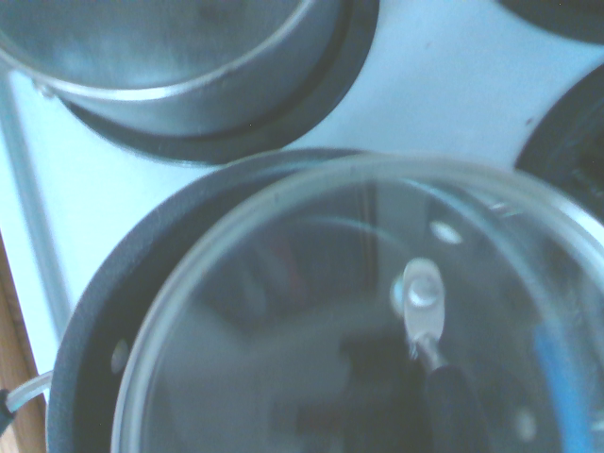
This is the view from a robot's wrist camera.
Question: Okay, pixel <244, 133> versus pixel <69, 66>: which one's closer to the camera?
Options: pixel <244, 133> | pixel <69, 66>
Answer: pixel <69, 66>

Question: Okay, pixel <131, 83> versus pixel <55, 215>: which one's closer to the camera?
Options: pixel <55, 215> | pixel <131, 83>
Answer: pixel <131, 83>

Question: Okay, pixel <237, 46> versus pixel <516, 49>: which one's closer to the camera?
Options: pixel <237, 46> | pixel <516, 49>
Answer: pixel <237, 46>

Question: Guess how far pixel <451, 25> is from the lens.
Options: 22 centimeters | 15 centimeters | 32 centimeters | 47 centimeters
Answer: 32 centimeters

Question: Tell me the distance between pixel <516, 49> and pixel <237, 46>.
Options: 34 centimeters | 66 centimeters | 18 centimeters
Answer: 18 centimeters

